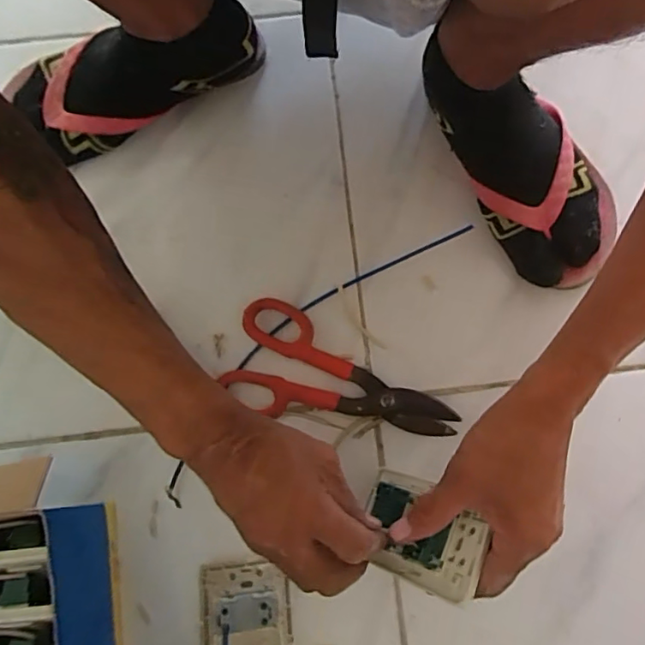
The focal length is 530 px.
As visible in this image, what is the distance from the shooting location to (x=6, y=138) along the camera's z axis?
290mm

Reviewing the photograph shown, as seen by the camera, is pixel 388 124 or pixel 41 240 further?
pixel 388 124

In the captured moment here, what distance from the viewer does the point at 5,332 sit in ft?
1.587

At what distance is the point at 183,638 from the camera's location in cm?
41.4

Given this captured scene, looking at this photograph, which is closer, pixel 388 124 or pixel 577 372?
pixel 577 372

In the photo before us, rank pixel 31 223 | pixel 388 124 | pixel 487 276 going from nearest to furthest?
1. pixel 31 223
2. pixel 487 276
3. pixel 388 124

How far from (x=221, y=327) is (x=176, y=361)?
0.462 feet

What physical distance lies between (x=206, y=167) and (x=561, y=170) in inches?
12.55

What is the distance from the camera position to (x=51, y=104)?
495mm

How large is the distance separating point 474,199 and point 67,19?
1.334 ft

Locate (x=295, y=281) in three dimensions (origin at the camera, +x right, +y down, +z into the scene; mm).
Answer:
(-22, -36, 474)

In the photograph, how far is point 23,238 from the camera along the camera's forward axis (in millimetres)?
282

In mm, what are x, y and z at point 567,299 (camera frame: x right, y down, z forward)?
(213, -20, 444)

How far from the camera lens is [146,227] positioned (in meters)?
0.490

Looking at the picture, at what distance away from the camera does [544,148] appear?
1.431 feet

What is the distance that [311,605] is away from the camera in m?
0.405

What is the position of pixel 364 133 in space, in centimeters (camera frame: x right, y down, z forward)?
(4.2, -18.0, 51.3)

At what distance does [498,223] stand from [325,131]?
18.8 cm

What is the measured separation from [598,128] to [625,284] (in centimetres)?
27.4

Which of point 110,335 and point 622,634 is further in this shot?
point 622,634

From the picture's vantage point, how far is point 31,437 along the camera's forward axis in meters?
0.462

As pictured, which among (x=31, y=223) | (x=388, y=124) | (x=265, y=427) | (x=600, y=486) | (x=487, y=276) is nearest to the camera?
(x=31, y=223)

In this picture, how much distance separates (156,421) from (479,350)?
264 millimetres
